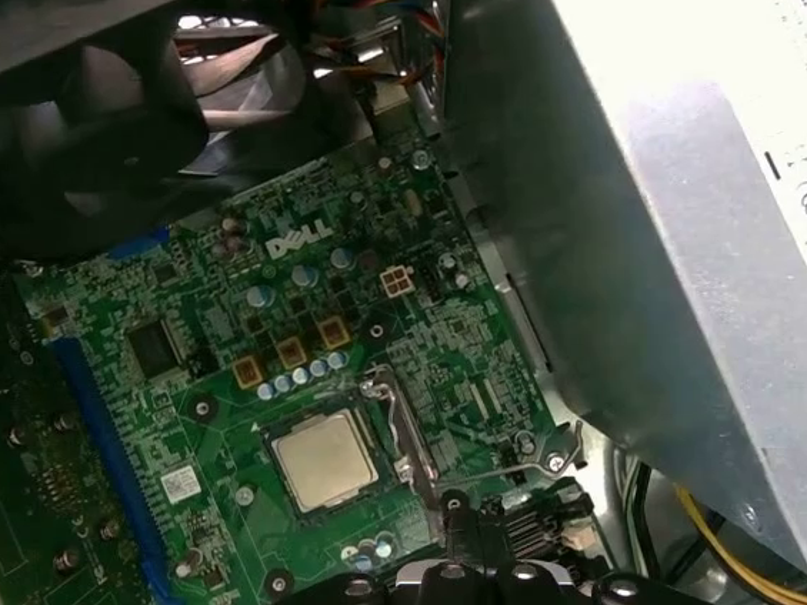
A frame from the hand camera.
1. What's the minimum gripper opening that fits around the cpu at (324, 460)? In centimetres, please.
around 3.3 centimetres
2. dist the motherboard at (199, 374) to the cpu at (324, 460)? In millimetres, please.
around 59 millimetres
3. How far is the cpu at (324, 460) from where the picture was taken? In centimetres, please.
around 21.7 centimetres
